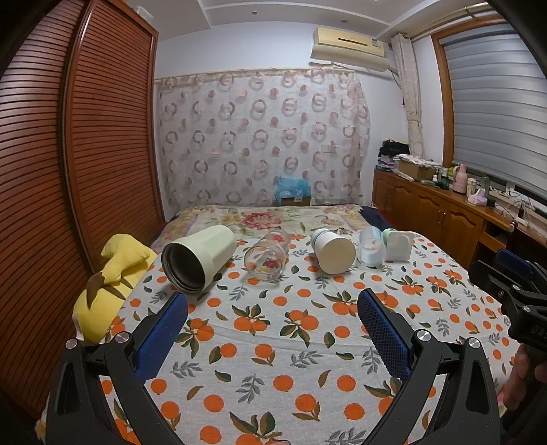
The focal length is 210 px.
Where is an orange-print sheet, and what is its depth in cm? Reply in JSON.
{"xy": [273, 342], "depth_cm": 23.5}
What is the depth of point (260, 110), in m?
1.919
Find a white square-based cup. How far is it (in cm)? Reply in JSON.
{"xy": [398, 245], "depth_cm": 38.0}
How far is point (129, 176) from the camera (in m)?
0.905
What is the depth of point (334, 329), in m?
0.249
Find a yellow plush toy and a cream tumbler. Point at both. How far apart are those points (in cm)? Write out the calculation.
Yellow plush toy: pixel (109, 284), depth ≈ 42.7 cm
Cream tumbler: pixel (200, 258), depth ≈ 28.9 cm
Difference in the image plane ≈ 35.1 cm
Depth difference = 42.7 − 28.9 = 13.8 cm
Distance = √(difference in the image plane² + depth difference²) = √(35.1² + 13.8²) = 37.7 cm
